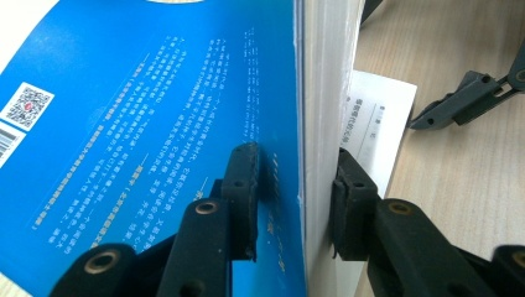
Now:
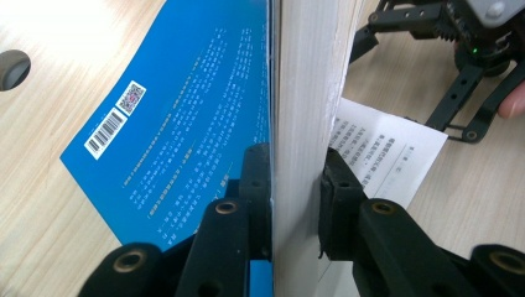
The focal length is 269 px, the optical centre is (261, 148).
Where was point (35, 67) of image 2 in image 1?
out of view
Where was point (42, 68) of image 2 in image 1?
out of view
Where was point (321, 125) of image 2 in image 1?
moved
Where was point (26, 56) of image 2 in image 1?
out of view
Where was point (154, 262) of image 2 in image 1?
on the gripper
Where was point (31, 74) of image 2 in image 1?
out of view
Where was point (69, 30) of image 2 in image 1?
out of view
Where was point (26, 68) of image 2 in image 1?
out of view
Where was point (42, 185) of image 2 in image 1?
out of view
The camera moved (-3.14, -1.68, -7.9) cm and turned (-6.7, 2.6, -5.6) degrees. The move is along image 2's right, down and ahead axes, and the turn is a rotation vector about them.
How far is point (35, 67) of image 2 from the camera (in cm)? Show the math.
Same point in image 1: out of view, so can't triangulate
Depth: about 28.4 cm
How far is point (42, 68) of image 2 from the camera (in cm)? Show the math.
Same point in image 1: out of view, so can't triangulate
Depth: about 28.2 cm
